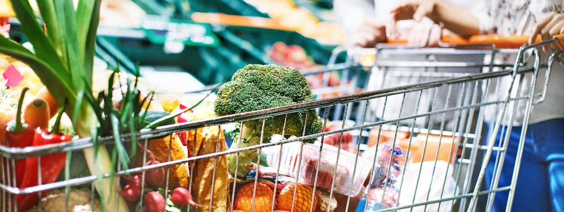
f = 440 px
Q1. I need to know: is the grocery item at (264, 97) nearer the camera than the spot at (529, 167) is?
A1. Yes.

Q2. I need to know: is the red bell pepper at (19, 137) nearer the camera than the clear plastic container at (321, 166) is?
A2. Yes.

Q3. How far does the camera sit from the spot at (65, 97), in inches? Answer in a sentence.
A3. Relative to the camera, the spot at (65, 97) sits at a depth of 22.2 in.

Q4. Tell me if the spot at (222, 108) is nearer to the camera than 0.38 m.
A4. No.

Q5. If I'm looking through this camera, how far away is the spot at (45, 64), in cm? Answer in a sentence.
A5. The spot at (45, 64) is at a depth of 53.4 cm.

